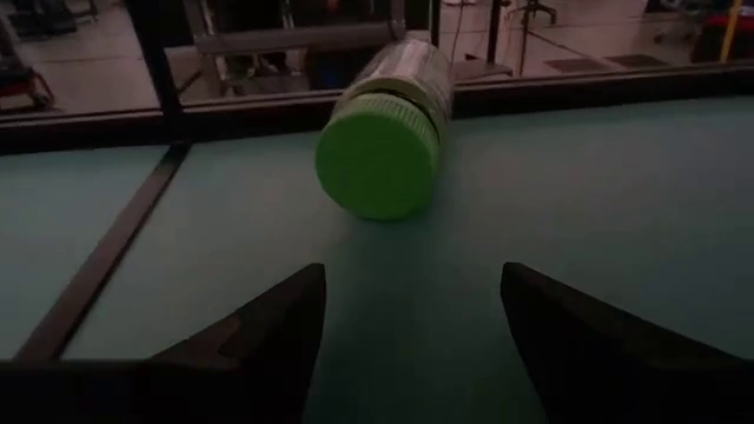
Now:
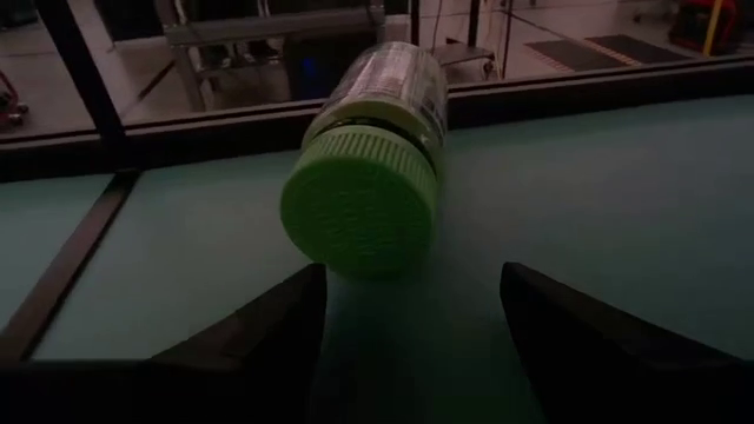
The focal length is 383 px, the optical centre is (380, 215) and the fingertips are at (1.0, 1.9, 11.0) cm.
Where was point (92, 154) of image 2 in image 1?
[152, 128]
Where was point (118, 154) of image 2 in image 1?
[173, 129]
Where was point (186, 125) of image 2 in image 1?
[234, 106]
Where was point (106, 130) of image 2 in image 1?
[164, 105]
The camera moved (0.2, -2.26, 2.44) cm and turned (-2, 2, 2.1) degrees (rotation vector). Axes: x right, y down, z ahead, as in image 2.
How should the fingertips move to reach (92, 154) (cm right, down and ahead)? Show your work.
Same point in image 1: (152, 128)
Lens distortion: small
With the camera's turn undone = (152, 128) rotated by (2, -2, -2.1) degrees = (128, 121)
Shift in x = 128 - 92 = 36 px
Pixels from centre = 128 - 380 = -252 px
Depth = (focal length * move right - pixels from centre * move ahead) / shift = (383 * 0.2 - (-252) * 2.44) / 36 = (76.6 - (-614.88)) / 36 = 691.48 / 36 = 19.2 cm
Right of the camera ~ -14.6 cm
Down from the camera ~ -3.1 cm
From the fingertips = (right, down, depth) - fingertips = (-14.6, -3.1, 19.2) - (1.0, 1.9, 11.0) = (-15.6, -5.0, 8.2) cm
Would the fingertips close on that exact spot? no
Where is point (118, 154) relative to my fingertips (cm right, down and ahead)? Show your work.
Same point in image 1: (173, 129)
Lens distortion: small
With the camera's turn undone = (173, 129) rotated by (2, -2, -2.1) degrees = (150, 121)
Shift in y = 121 - 154 = -33 px
Pixels from centre = 121 - 215 = -94 px
Depth = (focal length * move down - pixels from centre * move ahead) / shift = (383 * (-2.26) - (-94) * 2.44) / (-33) = (-865.58 - (-229.36)) / (-33) = -636.22 / (-33) = 19.3 cm
Right of the camera ~ -13.4 cm
Down from the camera ~ -3.1 cm
From the fingertips = (right, down, depth) - fingertips = (-13.4, -3.1, 19.3) - (1.0, 1.9, 11.0) = (-14.4, -5.0, 8.3) cm
Would the fingertips close on that exact spot? no
